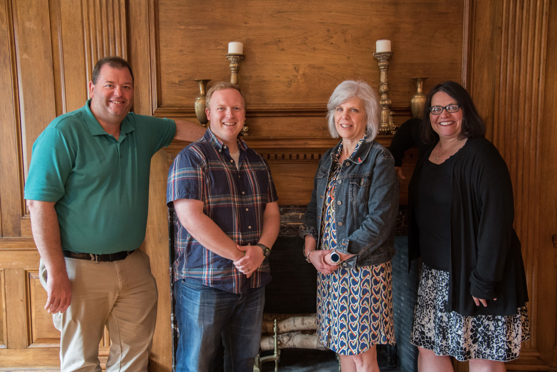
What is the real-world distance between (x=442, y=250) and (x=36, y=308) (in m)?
2.30

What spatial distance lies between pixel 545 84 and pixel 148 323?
8.29 ft

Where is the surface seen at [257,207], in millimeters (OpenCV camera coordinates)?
(-94, 95, 1670)

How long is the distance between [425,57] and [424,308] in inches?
55.9

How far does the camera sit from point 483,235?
1590mm

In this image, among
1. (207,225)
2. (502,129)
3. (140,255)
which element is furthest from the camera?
(502,129)

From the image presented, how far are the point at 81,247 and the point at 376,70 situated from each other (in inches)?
71.4

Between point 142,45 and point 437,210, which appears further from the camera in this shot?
point 142,45

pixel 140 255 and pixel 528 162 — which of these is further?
pixel 528 162

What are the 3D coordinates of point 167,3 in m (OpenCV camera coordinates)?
(-0.64, -1.05, 2.20)

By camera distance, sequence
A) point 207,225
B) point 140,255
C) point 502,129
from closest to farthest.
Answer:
point 207,225, point 140,255, point 502,129

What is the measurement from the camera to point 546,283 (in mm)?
2256

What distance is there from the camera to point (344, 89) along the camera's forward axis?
5.53ft

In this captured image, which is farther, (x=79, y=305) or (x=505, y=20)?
(x=505, y=20)

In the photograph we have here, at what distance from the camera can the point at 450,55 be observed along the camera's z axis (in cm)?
224

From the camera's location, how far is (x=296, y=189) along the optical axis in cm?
230

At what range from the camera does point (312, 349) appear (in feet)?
8.46

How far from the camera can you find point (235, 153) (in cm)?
169

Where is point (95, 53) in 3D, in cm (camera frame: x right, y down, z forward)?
(-104, -75, 215)

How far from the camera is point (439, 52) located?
2.24m

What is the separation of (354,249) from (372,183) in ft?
0.94

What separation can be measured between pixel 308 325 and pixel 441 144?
1.42 meters

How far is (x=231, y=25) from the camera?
2219 mm
